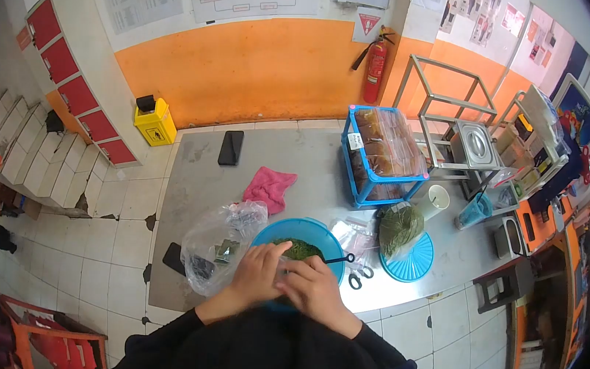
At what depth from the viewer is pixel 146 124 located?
5.146 feet

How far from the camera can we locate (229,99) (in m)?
1.75

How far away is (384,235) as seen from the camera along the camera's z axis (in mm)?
648

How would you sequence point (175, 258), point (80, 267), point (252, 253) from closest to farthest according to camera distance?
point (252, 253), point (175, 258), point (80, 267)

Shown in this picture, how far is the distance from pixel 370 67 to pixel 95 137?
7.698ft

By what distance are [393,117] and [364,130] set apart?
0.402ft

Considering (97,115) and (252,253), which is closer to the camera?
(252,253)

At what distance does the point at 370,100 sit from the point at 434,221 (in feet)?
4.36

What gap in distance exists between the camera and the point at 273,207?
70.2 cm

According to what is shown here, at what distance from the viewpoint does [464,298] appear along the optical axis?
1.19 metres

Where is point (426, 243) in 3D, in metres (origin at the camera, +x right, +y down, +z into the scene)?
(0.450, 0.204, 0.657)

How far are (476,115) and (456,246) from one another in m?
2.76

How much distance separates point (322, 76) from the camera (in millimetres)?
1640

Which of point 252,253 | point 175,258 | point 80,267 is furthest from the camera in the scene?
point 80,267

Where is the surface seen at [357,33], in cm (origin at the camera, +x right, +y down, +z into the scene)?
(46.6, -107.4, 130.2)

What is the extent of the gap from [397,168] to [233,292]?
0.52 meters

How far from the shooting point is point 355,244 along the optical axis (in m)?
0.65

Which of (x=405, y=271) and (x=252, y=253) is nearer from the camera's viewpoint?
(x=252, y=253)

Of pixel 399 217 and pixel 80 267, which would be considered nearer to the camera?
pixel 399 217

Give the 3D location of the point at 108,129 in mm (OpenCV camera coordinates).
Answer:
(-1485, -424, 1295)

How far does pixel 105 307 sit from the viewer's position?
1.03 meters

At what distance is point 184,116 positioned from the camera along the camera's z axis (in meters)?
1.82

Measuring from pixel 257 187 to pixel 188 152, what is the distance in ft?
1.11
